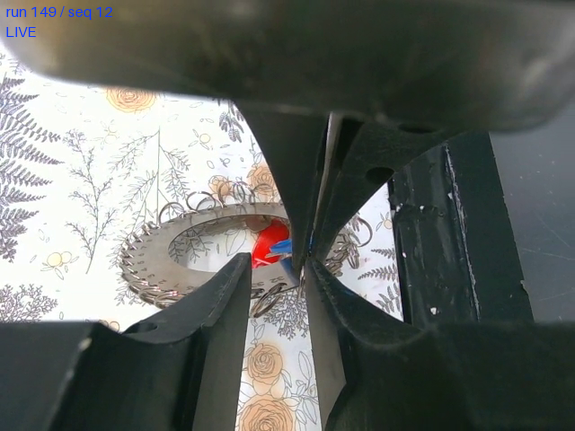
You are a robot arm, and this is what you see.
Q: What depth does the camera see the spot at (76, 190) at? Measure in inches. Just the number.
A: 10.7
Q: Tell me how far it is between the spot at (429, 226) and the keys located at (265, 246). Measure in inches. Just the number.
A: 6.1
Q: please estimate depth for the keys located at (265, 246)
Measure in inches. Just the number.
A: 11.0
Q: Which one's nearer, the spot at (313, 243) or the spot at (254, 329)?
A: spot at (313, 243)
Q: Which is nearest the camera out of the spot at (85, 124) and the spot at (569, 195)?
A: spot at (85, 124)
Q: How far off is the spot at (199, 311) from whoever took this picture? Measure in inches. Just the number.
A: 3.3
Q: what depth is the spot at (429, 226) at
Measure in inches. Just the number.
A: 12.7
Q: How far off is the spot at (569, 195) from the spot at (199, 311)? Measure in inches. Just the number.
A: 16.9
